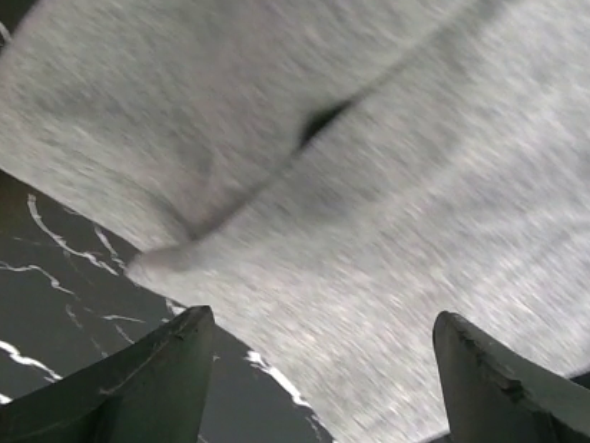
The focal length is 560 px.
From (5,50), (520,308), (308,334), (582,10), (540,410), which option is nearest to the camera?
(540,410)

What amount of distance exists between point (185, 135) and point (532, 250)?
0.111m

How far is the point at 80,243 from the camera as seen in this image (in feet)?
0.688

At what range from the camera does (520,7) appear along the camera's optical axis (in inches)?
5.37

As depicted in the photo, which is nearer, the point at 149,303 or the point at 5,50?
the point at 5,50

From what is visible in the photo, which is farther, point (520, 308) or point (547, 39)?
point (520, 308)

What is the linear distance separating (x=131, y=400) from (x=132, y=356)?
18 millimetres

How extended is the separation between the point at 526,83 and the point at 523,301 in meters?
0.075

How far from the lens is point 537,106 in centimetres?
14.8

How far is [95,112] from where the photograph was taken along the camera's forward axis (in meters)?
0.161

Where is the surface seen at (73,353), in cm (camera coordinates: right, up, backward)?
(-9.6, -5.8, -24.6)

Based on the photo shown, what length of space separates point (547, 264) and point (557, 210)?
0.020 metres

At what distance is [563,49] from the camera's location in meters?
0.139

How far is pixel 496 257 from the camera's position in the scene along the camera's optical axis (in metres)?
0.175

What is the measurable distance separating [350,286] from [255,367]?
0.200 ft

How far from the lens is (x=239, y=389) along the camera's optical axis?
0.236 meters

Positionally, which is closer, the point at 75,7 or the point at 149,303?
the point at 75,7

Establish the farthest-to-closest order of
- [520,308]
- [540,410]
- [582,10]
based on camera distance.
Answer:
[520,308] → [582,10] → [540,410]

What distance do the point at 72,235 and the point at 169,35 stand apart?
9.0 cm

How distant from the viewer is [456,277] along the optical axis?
0.597ft

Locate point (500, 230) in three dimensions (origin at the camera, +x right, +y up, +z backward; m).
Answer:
(0.064, -0.003, -0.170)

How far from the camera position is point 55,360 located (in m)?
0.251

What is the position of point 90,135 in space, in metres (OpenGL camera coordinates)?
(-0.058, 0.024, -0.164)
